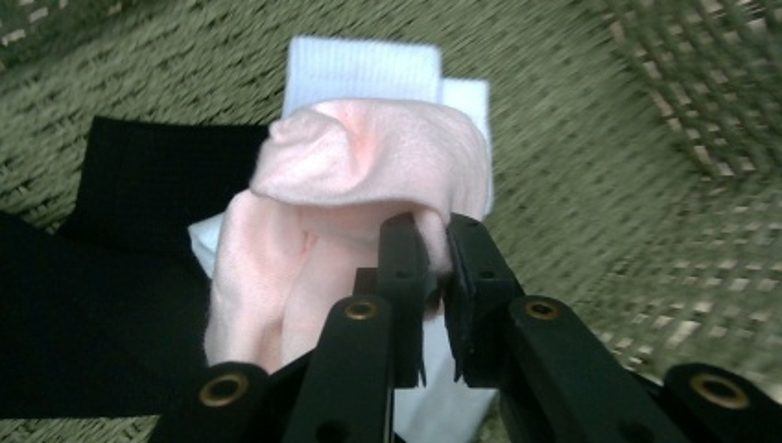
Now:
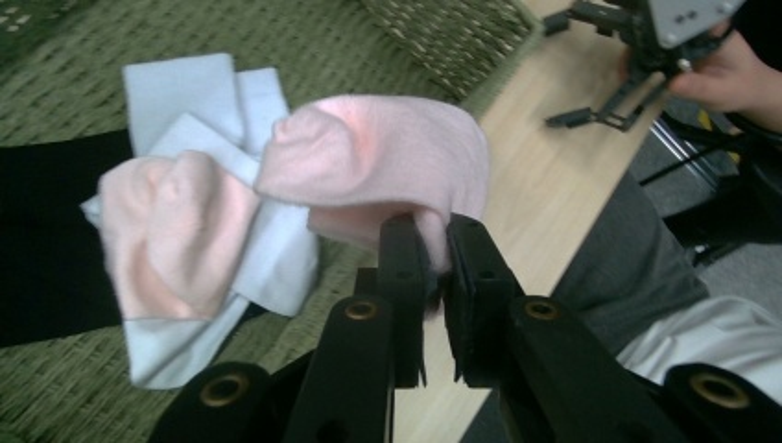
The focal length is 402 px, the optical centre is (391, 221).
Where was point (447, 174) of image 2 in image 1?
moved
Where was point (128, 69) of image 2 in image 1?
[297, 42]
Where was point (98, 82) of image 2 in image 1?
[250, 51]
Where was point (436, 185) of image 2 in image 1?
moved
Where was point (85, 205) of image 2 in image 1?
[197, 230]
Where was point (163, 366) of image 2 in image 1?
out of view
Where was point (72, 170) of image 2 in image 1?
[186, 169]
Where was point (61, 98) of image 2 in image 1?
[197, 64]
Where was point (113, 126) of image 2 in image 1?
[253, 116]
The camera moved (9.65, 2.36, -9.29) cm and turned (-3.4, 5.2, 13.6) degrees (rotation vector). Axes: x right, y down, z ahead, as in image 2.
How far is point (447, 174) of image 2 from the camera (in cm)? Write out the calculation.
Same point in image 1: it moved, so can't triangulate
Estimated depth ≈ 12.8 cm
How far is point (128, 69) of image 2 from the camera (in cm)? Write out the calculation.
Same point in image 1: (297, 42)
Lens distortion: small
Without the rotation = (297, 42) rotated by (3.4, -5.2, -13.6) degrees = (209, 40)
Shift in x = 209 - 128 = 81 px
Pixels from centre = 209 - 391 = -182 px
Depth = (focal length * move right - pixels from centre * move ahead) / shift = (402 * 9.65 - (-182) * (-9.29)) / 81 = (3879.3 - 1690.78) / 81 = 2188.52 / 81 = 27.0 cm
